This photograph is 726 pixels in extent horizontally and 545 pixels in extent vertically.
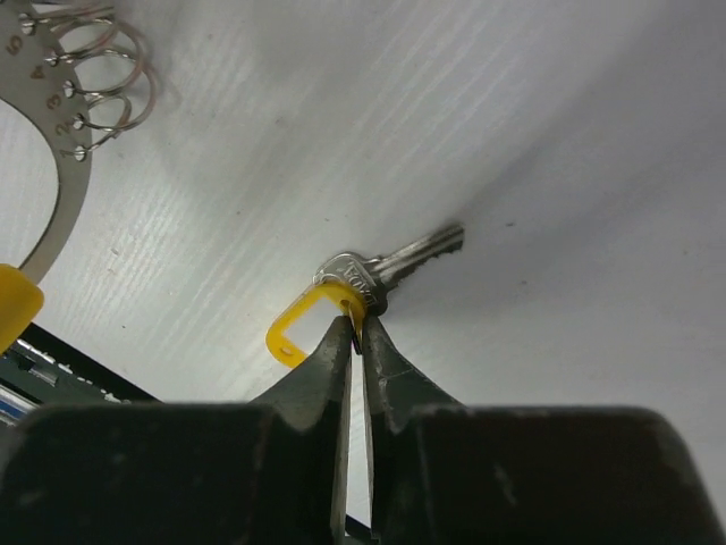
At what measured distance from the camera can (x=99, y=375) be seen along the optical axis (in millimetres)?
207

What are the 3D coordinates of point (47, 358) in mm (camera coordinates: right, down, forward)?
(-147, 39, 204)

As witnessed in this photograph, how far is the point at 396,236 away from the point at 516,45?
2.32 inches

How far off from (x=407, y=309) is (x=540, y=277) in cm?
4.3

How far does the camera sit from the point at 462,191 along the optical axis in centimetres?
12.3

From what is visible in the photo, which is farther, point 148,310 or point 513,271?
point 148,310

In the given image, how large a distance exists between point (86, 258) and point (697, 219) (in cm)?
19.8

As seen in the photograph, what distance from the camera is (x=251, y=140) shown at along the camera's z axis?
12.6cm

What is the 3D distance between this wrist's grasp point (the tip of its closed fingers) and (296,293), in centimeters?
2.4

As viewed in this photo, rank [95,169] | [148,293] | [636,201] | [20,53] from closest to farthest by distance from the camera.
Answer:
[20,53] → [636,201] → [95,169] → [148,293]

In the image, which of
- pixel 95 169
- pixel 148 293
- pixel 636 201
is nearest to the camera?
pixel 636 201

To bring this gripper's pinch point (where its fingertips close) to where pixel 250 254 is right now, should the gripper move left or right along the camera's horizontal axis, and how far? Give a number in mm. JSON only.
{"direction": "left", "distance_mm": 36}

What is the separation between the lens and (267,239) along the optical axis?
0.14 metres

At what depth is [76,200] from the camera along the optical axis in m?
0.12

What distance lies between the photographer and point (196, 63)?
11.6 cm

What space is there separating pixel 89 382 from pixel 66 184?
134mm

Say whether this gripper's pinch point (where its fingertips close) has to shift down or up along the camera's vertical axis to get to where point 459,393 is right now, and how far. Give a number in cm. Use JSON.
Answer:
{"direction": "down", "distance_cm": 2.8}

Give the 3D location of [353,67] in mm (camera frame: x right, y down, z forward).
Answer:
(-2, -51, 110)

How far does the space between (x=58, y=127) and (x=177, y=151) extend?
0.03 metres

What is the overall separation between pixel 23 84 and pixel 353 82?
73 millimetres

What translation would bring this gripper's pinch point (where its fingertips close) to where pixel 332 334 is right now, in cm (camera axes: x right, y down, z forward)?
(-0.7, 0.0, -2.6)

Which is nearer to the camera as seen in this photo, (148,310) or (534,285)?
(534,285)

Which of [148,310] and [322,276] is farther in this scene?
[148,310]

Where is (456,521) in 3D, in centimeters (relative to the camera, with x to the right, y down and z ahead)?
(0.7, 1.7, 3.1)

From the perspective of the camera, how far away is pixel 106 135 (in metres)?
0.13

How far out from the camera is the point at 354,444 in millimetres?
198

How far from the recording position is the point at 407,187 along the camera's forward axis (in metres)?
0.12
